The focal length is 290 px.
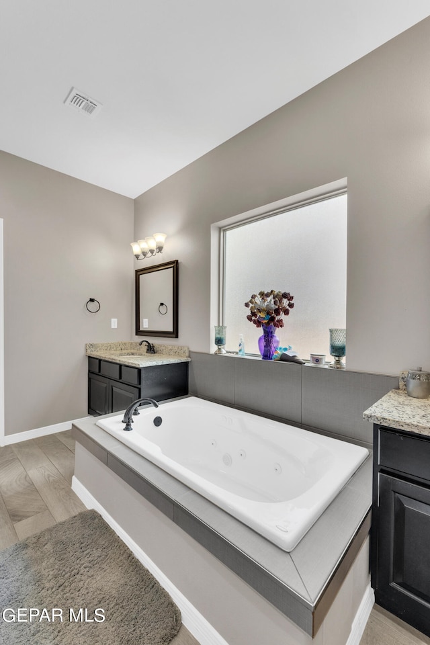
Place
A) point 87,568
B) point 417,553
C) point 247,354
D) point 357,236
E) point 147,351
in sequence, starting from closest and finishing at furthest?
point 417,553 → point 87,568 → point 357,236 → point 247,354 → point 147,351

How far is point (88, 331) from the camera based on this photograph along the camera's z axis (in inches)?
132

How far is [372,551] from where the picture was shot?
1218 millimetres

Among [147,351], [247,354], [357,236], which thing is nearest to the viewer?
[357,236]

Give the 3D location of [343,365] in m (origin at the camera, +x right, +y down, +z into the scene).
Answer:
(0.83, 0.28, 1.89)

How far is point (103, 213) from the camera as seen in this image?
3.48 meters

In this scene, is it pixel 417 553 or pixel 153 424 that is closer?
pixel 417 553

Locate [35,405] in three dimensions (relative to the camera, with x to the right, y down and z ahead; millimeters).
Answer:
(-1823, 842, 2969)

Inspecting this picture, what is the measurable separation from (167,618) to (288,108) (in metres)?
2.96

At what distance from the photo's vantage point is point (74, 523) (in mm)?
1715

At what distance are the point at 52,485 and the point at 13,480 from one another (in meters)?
0.35

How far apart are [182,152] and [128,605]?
3151 mm

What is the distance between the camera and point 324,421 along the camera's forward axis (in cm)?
186

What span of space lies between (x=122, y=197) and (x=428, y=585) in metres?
4.10

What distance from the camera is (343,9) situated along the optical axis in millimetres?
1484

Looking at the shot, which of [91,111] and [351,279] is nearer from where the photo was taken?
[351,279]

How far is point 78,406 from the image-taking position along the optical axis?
3.30 m

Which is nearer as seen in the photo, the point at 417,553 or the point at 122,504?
the point at 417,553

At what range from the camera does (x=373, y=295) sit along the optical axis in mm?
1716

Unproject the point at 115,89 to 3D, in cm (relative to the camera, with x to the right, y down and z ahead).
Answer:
(-67, -159, 199)

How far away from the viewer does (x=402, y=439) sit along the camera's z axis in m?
1.14

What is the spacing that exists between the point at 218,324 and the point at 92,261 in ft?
5.68

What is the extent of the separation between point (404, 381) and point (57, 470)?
8.38 ft
